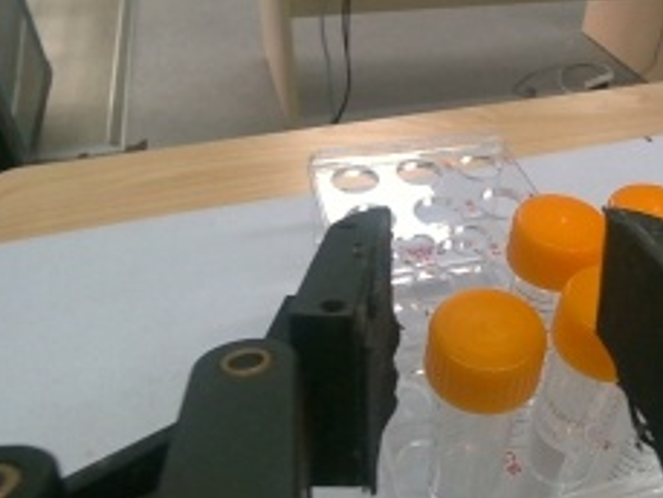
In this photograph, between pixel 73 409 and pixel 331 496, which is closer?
pixel 331 496

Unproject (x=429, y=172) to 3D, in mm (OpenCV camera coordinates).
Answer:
(38, -29, 236)

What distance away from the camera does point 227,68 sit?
6.596 ft

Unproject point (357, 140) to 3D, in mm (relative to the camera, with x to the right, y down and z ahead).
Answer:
(19, -72, 421)

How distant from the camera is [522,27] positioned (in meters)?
2.218

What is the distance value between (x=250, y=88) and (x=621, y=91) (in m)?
1.545

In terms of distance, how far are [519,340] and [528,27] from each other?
93.33 inches

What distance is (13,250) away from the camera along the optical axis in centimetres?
32.3

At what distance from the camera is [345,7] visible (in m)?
1.417

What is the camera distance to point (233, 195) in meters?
0.382

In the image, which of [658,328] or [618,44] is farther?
[618,44]

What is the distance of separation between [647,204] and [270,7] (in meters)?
1.648

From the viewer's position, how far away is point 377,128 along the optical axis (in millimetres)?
431

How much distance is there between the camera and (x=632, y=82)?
1.850 m

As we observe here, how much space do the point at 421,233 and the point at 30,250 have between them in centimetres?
20.3

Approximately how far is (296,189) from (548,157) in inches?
5.97

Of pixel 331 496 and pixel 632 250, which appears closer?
pixel 632 250

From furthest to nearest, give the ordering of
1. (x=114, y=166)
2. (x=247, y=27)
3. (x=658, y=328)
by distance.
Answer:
(x=247, y=27) > (x=114, y=166) > (x=658, y=328)

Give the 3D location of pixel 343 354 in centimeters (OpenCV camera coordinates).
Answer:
(0.2, 1.3, 7.7)

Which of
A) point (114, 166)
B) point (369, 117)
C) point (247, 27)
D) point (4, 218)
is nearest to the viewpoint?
point (4, 218)

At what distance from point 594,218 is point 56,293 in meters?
0.246

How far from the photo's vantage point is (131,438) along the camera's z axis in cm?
23.8

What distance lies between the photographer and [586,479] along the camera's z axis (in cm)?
13.5
